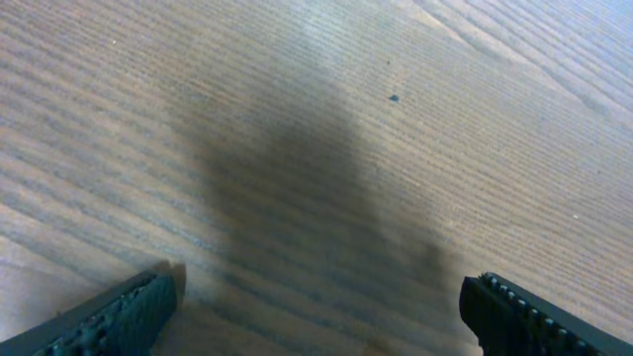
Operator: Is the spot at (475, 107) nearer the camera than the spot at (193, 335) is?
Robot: No.
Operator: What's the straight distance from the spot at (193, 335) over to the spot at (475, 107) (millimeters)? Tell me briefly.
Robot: Roughly 169 mm.
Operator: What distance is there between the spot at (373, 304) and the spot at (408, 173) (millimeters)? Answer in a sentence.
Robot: I'd say 59 mm.
